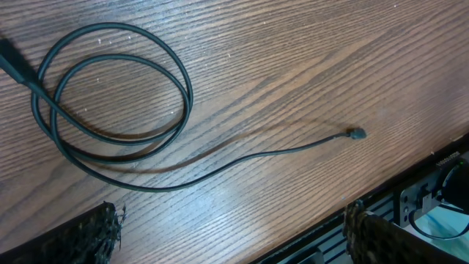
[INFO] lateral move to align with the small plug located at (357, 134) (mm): right 144
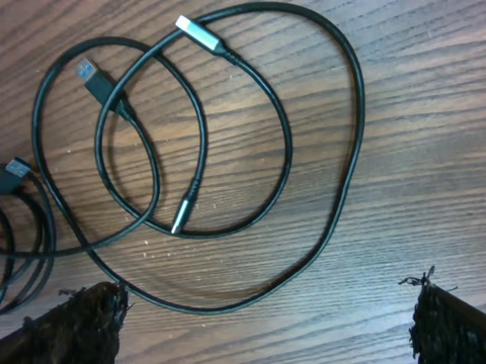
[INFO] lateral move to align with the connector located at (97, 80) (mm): left 118
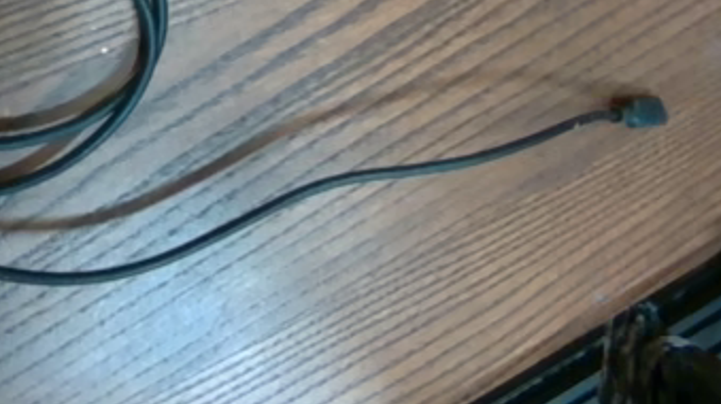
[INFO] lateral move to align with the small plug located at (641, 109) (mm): right 143
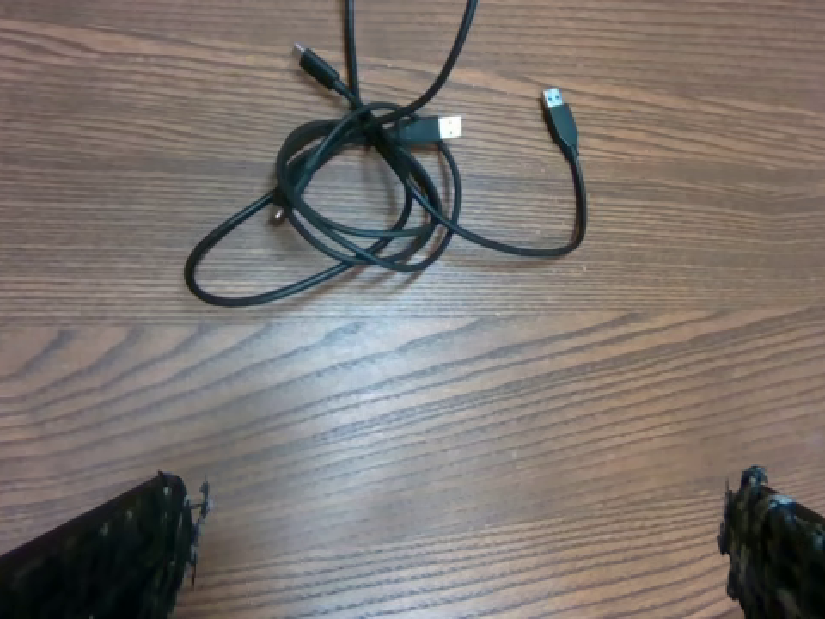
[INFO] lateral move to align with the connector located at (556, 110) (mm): right 59
